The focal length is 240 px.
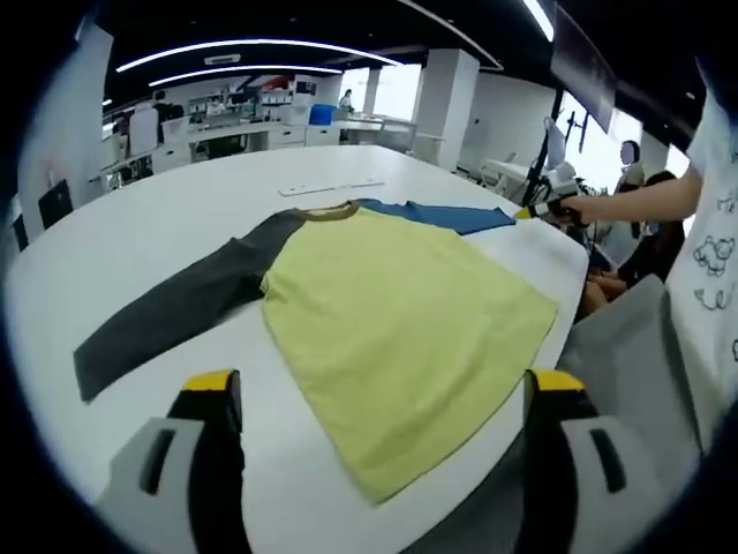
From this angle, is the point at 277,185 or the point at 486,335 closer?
the point at 486,335

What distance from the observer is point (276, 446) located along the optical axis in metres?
0.139

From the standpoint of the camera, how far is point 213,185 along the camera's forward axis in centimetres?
53.2

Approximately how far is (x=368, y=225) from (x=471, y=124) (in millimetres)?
5647

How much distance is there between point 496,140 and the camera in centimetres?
425.4

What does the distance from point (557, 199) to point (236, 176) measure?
2.842 ft

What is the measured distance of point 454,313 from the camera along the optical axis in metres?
0.287

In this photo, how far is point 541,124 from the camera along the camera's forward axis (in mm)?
3382

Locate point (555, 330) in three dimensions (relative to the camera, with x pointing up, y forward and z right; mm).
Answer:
(-88, 283, 260)

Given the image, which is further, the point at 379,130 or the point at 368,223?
the point at 379,130

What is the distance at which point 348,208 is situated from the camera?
1.534ft

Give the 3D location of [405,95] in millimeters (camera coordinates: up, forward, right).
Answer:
(4370, 4887, 640)

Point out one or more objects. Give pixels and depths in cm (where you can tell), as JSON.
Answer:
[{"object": "blue sleeve", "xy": [444, 214], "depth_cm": 54.5}, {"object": "thin pale strip", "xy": [328, 185], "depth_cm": 58.7}, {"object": "dark grey sleeve", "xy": [173, 312], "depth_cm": 20.4}, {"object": "white table", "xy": [138, 221]}]

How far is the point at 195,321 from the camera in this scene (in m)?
0.207

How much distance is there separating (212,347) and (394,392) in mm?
183

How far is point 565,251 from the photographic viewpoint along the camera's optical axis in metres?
0.538

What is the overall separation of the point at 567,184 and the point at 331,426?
2.012 feet

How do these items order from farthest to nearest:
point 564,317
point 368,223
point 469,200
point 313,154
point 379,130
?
point 379,130
point 313,154
point 469,200
point 368,223
point 564,317
